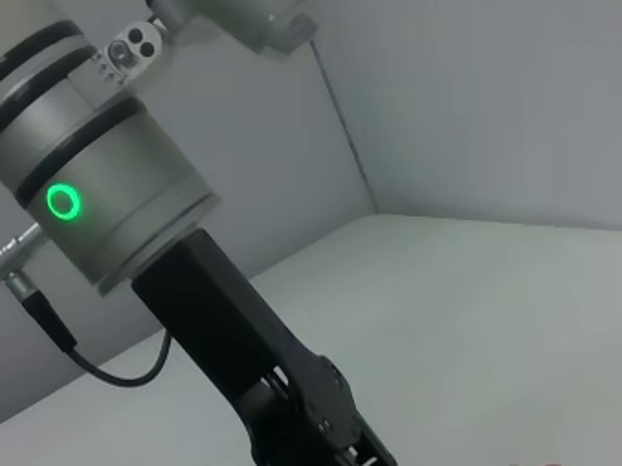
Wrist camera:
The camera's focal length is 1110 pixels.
The actual distance between the surface at (613, 140) and the surface at (450, 305) is close to 146 mm.
The estimated depth of the surface at (17, 134) from the camera is 367 mm.
By my estimate, the surface at (105, 6) is 940 mm from the camera.
Seen from the camera, the surface at (613, 140) lies at a depth of 704 mm.
Looking through the camera, the surface at (547, 377) is about 579 mm away.
Measured from the camera, the surface at (428, 298) is 760 mm away.
The straight-line distance between the surface at (17, 134) and the surface at (428, 298) is 438 mm.
